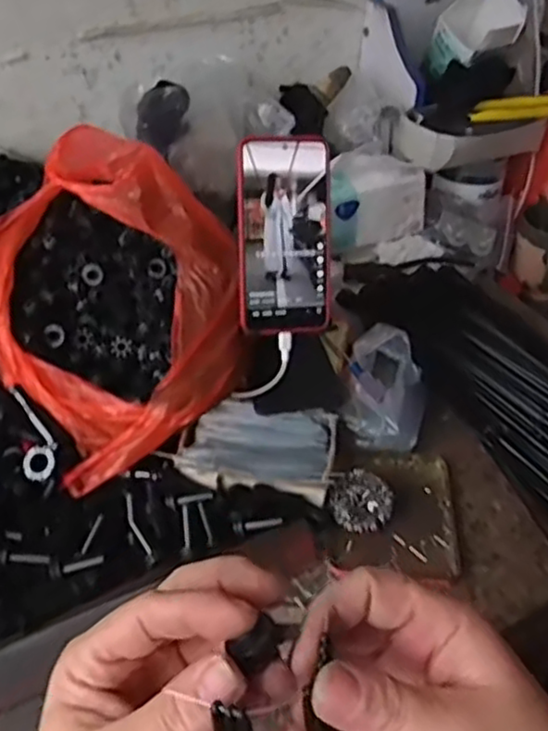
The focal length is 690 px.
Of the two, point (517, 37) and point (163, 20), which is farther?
point (517, 37)

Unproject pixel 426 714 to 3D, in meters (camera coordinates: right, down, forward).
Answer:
(0.050, 0.113, 0.235)

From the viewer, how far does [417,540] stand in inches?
22.14

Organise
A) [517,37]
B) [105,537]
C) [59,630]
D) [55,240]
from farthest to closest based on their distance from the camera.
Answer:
1. [517,37]
2. [55,240]
3. [105,537]
4. [59,630]

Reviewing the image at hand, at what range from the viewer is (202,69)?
2.432 ft

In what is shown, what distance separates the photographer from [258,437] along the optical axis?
59.2 cm

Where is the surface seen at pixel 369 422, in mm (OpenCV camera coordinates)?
(85, 48, 607)

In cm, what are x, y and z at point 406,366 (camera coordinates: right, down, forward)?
(12.8, -0.1, 65.4)

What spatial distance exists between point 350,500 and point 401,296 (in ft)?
0.738

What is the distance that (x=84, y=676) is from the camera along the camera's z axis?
0.256 meters

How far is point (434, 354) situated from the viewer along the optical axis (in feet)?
2.121

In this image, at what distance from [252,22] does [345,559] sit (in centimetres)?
66.4

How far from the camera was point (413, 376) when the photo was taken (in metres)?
0.656

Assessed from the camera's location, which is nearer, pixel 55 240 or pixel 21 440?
pixel 21 440

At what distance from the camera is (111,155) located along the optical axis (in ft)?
2.041

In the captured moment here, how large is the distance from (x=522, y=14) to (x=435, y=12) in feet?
0.431

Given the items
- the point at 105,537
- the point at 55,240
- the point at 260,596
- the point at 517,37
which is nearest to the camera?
the point at 260,596

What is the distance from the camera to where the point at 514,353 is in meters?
0.644

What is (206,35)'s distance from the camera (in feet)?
2.695

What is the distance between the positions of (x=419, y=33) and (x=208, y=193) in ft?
1.358

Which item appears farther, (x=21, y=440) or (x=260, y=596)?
(x=21, y=440)

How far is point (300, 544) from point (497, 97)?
66.7 centimetres

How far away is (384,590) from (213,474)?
1.060ft
